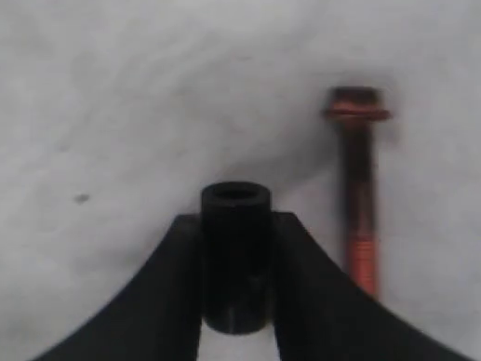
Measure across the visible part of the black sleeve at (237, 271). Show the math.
Actual span ≈ 3.6 cm
Opposite edges: (237, 181), (237, 334)
Span in the image = 334 − 181 = 153 px
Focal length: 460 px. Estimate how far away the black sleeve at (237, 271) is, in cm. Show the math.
Distance from the camera = focal length × actual span ÷ span in the image = 460 × 3.6 ÷ 153 = 10.8 cm
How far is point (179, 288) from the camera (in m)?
0.081
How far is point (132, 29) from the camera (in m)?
0.141
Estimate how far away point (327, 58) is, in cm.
15.4
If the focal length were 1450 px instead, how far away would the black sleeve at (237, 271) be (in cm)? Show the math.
Distance from the camera = focal length × actual span ÷ span in the image = 1450 × 3.6 ÷ 153 = 34.1 cm
